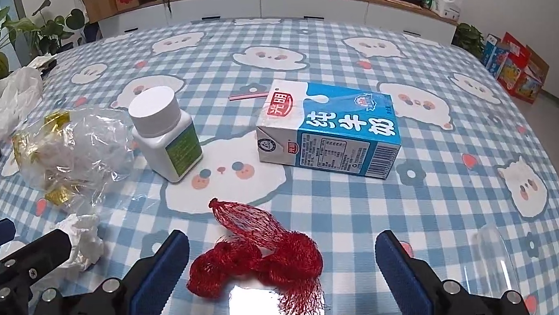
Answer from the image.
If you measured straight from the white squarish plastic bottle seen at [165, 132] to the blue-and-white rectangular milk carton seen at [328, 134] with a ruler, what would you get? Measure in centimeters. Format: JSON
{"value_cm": 11.5}
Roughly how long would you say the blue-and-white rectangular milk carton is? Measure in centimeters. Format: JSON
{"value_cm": 10.7}
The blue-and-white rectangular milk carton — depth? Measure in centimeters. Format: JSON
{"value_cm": 17.4}
